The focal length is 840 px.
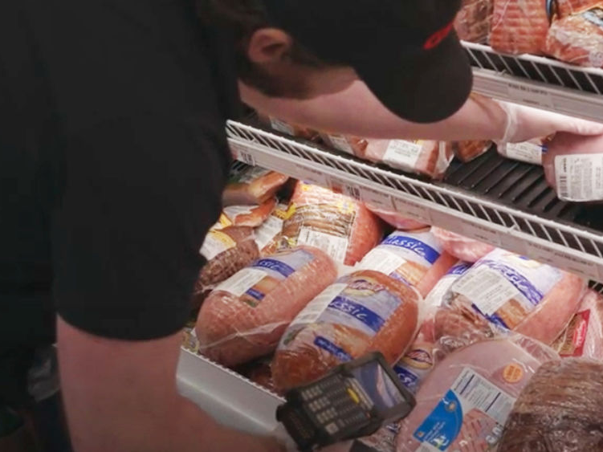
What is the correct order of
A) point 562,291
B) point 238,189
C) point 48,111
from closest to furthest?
point 48,111, point 562,291, point 238,189

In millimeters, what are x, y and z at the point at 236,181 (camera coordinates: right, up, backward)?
(-171, 116, -2215)

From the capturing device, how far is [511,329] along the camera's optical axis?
1.56 m

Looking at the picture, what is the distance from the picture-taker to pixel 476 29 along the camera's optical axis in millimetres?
1360

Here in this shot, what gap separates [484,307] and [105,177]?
0.95m

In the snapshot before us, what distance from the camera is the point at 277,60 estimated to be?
36.1 inches

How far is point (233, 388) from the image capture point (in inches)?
67.6

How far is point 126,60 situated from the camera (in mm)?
836

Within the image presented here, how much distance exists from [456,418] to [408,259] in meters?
0.51

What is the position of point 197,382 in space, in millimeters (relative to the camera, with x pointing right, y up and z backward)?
(-221, -331, -1781)

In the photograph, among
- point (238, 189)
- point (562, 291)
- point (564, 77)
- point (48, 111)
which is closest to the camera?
point (48, 111)

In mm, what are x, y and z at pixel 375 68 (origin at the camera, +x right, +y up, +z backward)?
(80, 170, -908)

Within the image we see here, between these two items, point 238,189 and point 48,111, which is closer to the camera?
point 48,111

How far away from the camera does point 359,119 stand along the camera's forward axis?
1415 mm

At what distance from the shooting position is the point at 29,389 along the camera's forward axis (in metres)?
1.44

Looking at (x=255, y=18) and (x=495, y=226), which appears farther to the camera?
(x=495, y=226)

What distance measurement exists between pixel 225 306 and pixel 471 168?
554 millimetres

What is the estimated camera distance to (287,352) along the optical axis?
61.7 inches

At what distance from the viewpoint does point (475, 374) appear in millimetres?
1452

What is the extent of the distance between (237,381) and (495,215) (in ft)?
2.13

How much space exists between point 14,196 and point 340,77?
385 millimetres

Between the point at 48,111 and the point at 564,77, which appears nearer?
the point at 48,111

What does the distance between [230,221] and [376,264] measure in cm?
46
